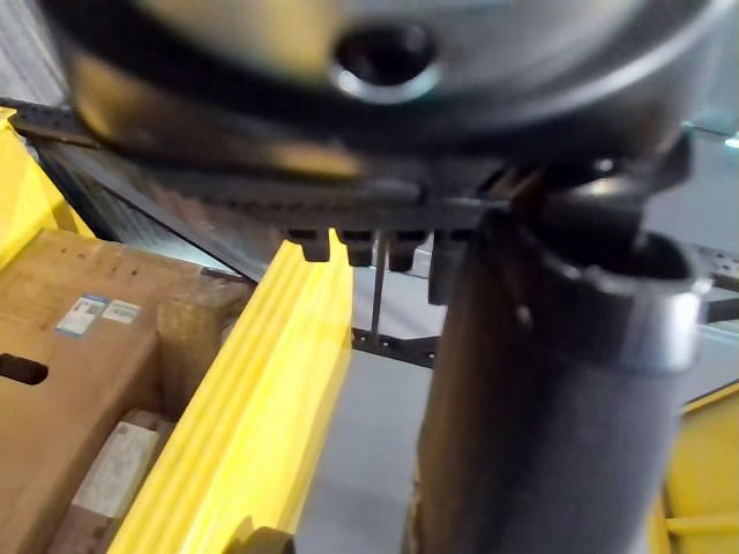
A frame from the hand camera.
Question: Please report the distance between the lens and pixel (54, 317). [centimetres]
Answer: around 48.1cm

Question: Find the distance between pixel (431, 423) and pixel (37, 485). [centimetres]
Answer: around 53.8cm

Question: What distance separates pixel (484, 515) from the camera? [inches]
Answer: around 2.5in

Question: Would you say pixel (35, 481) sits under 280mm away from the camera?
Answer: no

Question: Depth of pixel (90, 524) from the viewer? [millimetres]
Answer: around 387mm

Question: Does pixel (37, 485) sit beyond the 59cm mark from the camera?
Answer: no

